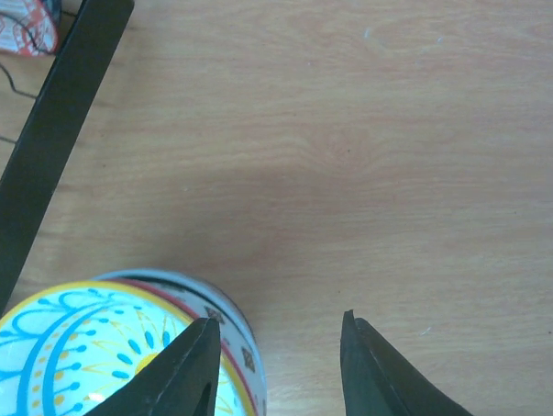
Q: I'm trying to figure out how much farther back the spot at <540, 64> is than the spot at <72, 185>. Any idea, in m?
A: Approximately 0.053 m.
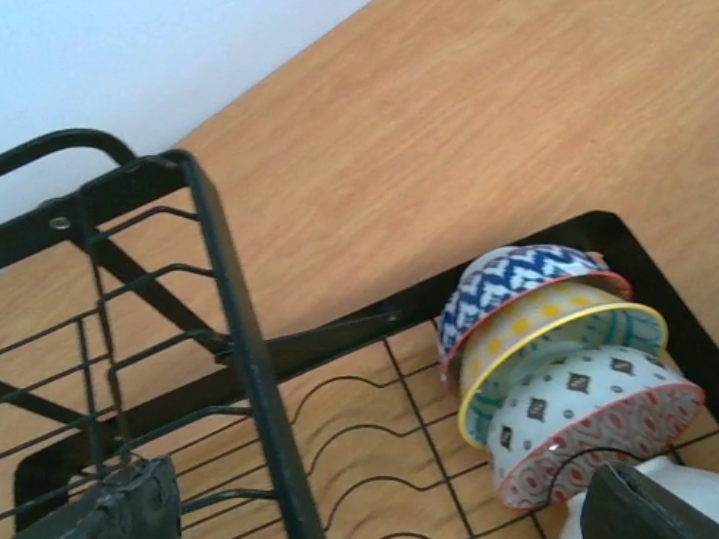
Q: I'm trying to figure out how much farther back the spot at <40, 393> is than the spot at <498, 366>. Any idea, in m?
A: Approximately 0.160 m.
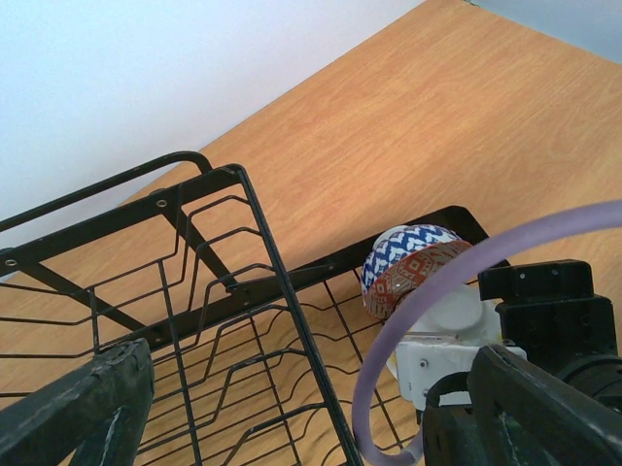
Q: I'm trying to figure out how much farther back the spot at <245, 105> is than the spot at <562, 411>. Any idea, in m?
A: Approximately 0.535 m.
